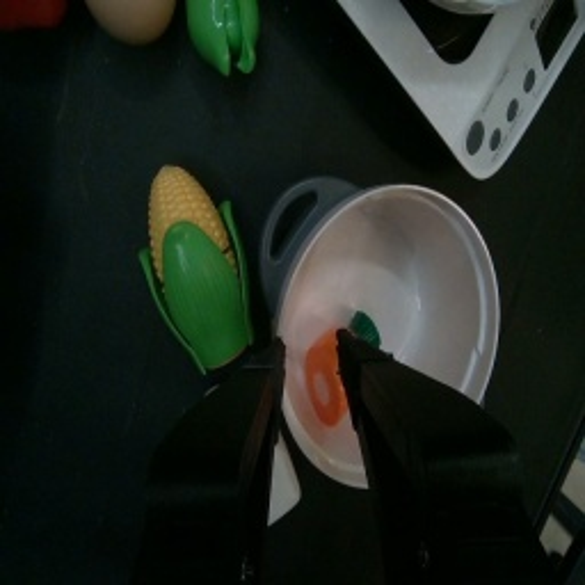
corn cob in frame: true
